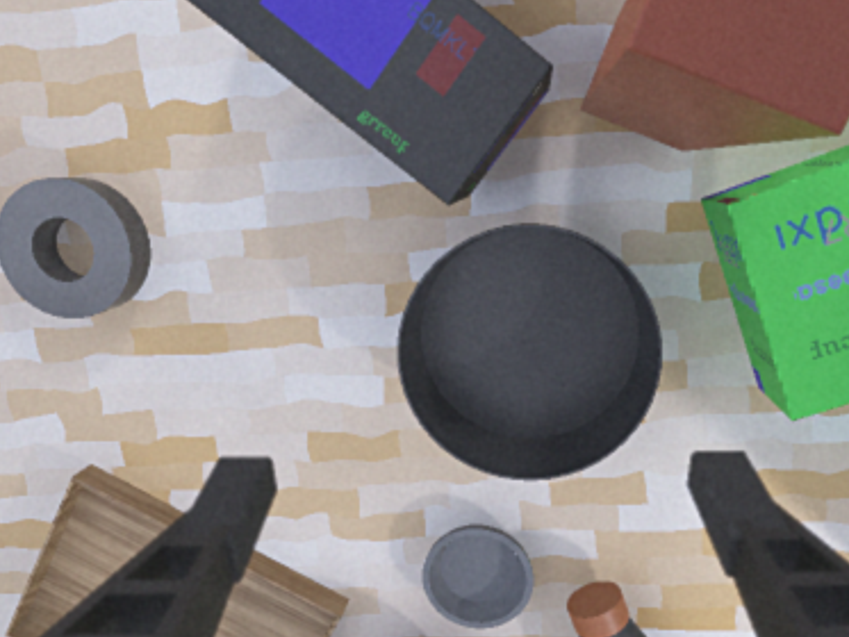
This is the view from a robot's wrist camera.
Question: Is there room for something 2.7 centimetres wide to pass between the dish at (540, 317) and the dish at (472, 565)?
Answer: yes

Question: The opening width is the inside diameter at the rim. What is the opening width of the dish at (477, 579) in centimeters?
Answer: 5.2

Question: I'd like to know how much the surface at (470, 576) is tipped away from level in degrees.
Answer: 0

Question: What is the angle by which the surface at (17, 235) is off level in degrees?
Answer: 0

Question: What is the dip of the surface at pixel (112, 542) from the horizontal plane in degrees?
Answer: 0

